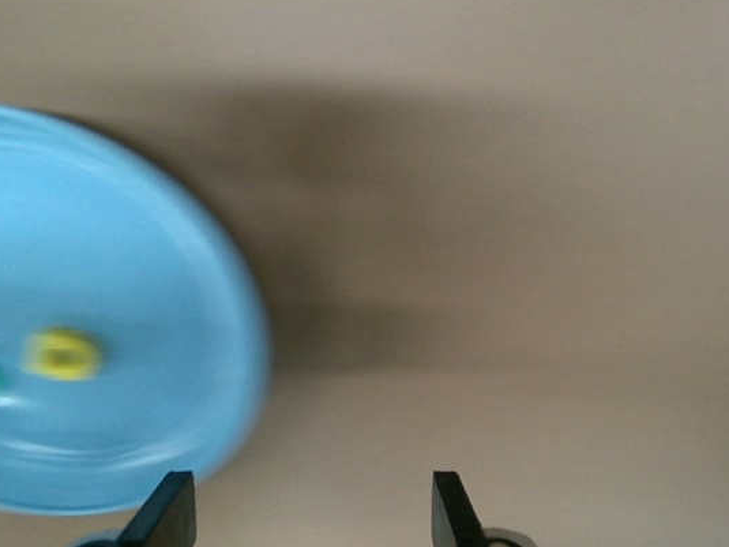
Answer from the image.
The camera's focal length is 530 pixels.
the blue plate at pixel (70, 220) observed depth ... 8.5 inches.
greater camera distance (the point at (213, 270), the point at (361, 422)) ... The point at (361, 422).
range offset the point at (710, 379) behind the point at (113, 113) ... 3.1 inches.
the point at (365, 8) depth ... 7.8 inches.
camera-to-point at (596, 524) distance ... 12.8 inches.
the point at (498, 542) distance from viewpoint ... 4.4 inches.
